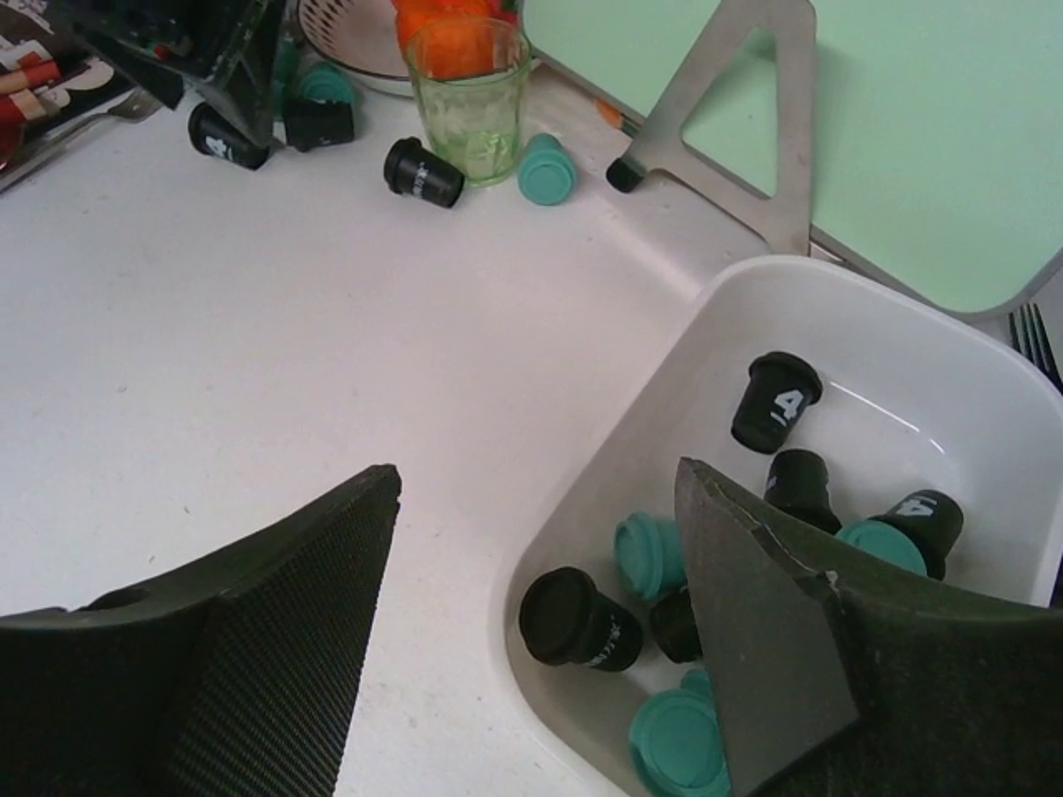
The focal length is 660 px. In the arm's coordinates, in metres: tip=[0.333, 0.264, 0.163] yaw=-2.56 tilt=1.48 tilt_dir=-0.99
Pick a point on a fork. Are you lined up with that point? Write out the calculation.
Fork: at (1027, 331)
Going straight down, the gripper lands at: (519, 612)
Offset right in the image ≈ 0.275 m
Offset up in the image ≈ 0.165 m
Image right, in the arm's axes = (cos(yaw), sin(yaw)) = (cos(-2.56), sin(-2.56)) = (-0.836, -0.549)
Image up, in the arm's axes = (-sin(yaw), cos(yaw)) = (0.549, -0.836)
Move = offset right × image right + offset up × image up = 0.275 × (-0.836, -0.549) + 0.165 × (0.549, -0.836) = (-0.139, -0.289) m
Target = tip + move = (0.333, 0.264) + (-0.139, -0.289) = (0.194, -0.025) m
Length of the move = √((-0.139)² + (-0.289)²) = 0.321 m
Lined up (within 0.02 m)? 0.321 ≥ 0.02, so no
